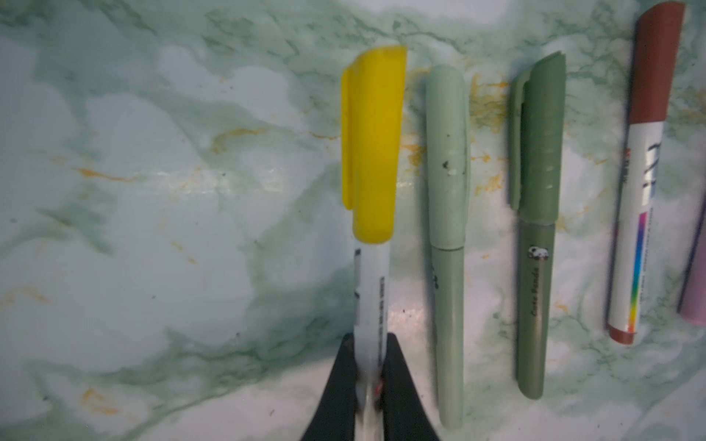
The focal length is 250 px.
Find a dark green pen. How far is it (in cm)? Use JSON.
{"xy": [540, 83], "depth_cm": 8.8}
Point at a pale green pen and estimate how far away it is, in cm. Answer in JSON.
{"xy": [447, 97], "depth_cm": 8.1}
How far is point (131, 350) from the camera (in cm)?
8.3
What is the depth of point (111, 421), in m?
0.085
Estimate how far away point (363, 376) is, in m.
0.076
